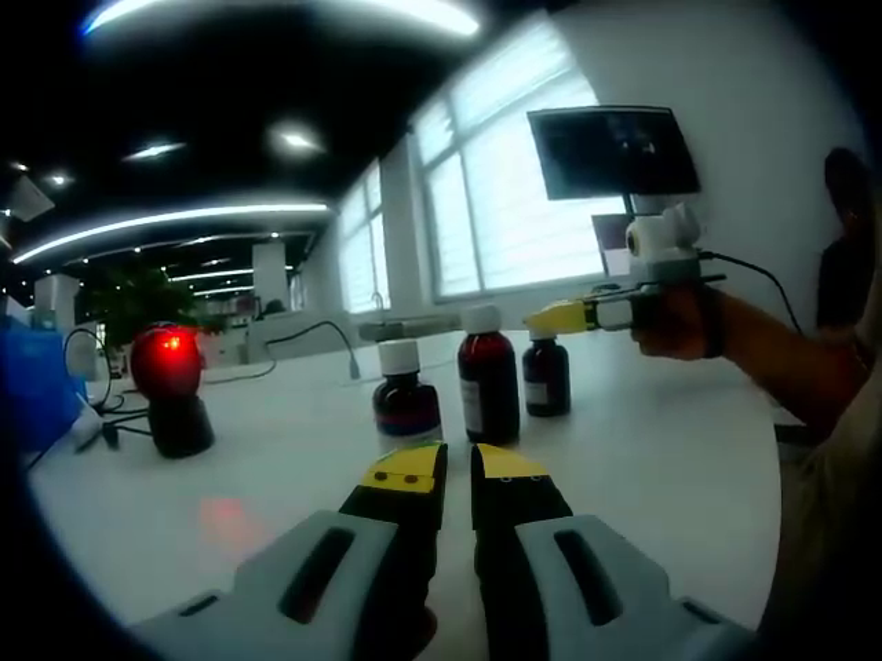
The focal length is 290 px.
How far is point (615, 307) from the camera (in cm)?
22.1
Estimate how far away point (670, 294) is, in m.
0.207
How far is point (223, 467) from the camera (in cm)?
19.5
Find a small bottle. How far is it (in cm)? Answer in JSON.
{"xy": [488, 365], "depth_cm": 22.0}
